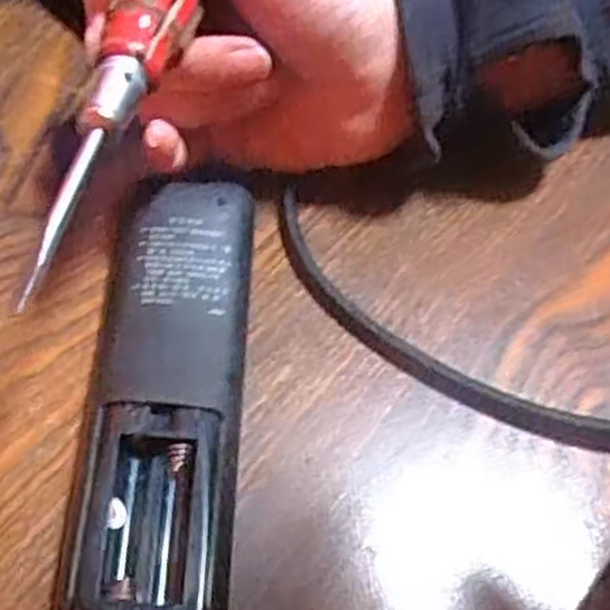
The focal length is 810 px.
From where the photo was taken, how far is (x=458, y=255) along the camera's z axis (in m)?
0.286

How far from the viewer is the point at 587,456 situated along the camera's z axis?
24.8cm

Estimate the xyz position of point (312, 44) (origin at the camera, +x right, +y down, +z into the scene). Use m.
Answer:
(0.000, -0.072, 0.251)

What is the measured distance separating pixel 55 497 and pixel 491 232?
16.8 cm

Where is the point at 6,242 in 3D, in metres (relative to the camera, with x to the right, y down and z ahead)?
(-0.100, -0.021, 0.267)

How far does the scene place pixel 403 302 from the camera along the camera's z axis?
27.2 cm

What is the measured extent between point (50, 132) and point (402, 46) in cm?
12.3

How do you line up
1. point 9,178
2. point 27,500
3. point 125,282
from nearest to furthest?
point 27,500, point 125,282, point 9,178

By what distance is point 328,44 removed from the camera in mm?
251

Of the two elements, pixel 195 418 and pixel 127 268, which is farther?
pixel 127 268

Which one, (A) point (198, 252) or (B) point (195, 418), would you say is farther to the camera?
(A) point (198, 252)

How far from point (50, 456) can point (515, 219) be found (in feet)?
0.569

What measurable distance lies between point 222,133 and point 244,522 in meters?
0.124

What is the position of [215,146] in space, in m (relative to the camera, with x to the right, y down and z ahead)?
(-0.030, -0.050, 0.274)

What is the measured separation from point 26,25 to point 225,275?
0.500 feet

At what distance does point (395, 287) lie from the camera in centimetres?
27.5

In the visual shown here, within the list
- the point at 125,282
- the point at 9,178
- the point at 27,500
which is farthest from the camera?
the point at 9,178

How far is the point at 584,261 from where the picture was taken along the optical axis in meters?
0.289

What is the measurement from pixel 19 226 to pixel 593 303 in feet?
0.615

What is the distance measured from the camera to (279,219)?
28.5 cm

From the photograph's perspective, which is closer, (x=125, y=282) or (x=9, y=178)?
(x=125, y=282)

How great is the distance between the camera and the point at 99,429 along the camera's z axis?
0.707ft

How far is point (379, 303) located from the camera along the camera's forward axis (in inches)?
10.64
